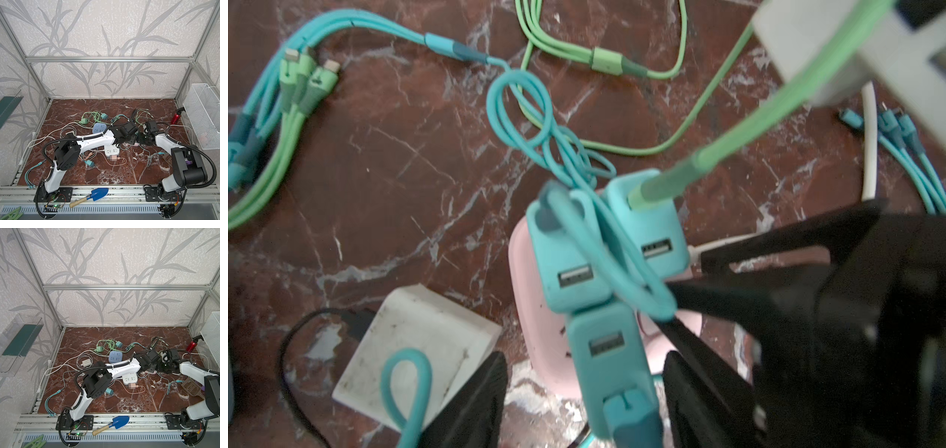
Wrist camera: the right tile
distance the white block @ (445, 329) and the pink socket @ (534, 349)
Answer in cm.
4.6 centimeters
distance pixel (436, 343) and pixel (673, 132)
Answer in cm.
19.3 centimeters
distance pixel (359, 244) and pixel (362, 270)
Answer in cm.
1.5 centimeters
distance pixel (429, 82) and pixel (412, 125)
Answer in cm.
3.1 centimeters
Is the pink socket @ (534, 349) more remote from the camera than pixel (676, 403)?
yes
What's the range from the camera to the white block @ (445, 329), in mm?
127 millimeters
